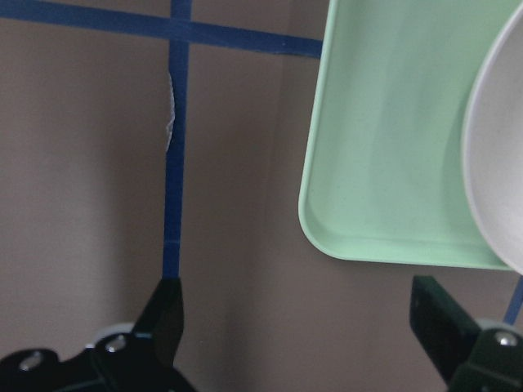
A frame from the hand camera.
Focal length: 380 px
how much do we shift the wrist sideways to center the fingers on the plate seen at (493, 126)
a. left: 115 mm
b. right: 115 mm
b.

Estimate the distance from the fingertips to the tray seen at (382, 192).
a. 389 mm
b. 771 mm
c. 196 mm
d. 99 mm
d.

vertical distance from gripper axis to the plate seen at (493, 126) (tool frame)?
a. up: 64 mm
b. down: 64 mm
a.

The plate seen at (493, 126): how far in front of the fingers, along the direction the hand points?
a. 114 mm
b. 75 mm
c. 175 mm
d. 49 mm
b.

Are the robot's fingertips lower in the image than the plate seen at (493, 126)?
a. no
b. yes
b.

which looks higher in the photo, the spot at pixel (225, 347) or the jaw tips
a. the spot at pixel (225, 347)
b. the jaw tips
b.

